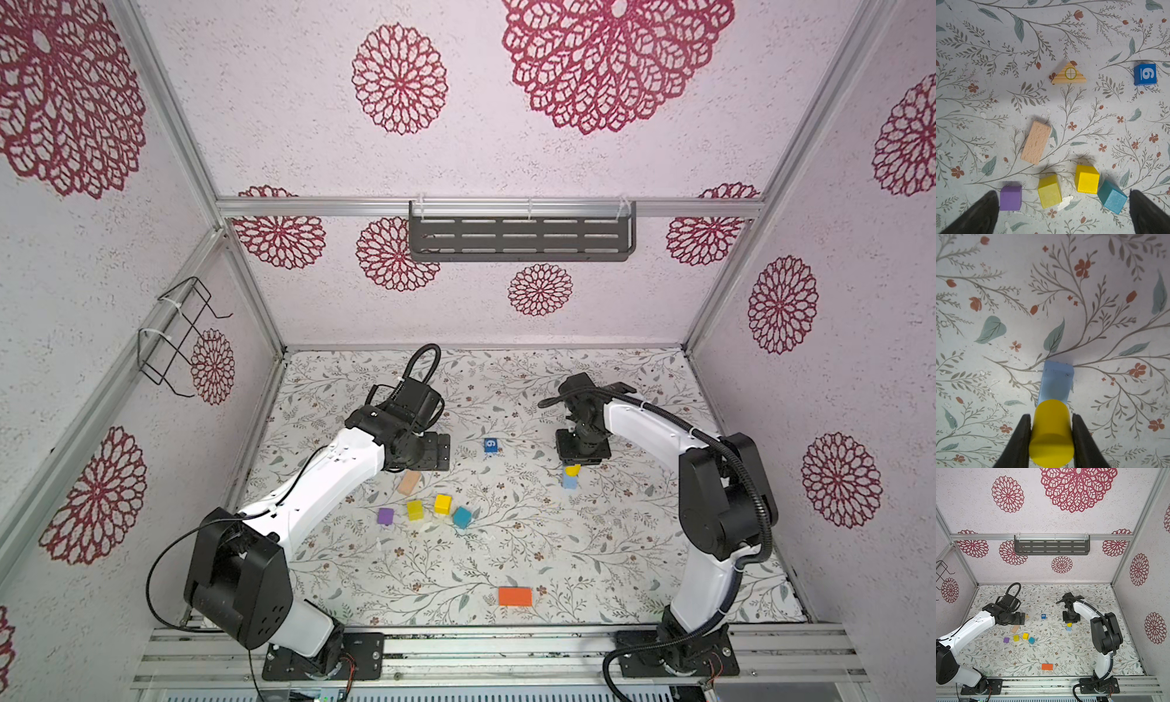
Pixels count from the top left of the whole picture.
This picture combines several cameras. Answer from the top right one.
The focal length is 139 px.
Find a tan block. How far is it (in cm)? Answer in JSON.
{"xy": [1036, 142], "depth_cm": 21.7}
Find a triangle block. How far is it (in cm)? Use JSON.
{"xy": [1069, 74], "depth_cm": 21.8}
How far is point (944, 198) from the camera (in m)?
0.221
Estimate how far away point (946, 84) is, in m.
0.217
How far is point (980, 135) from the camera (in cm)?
22.3
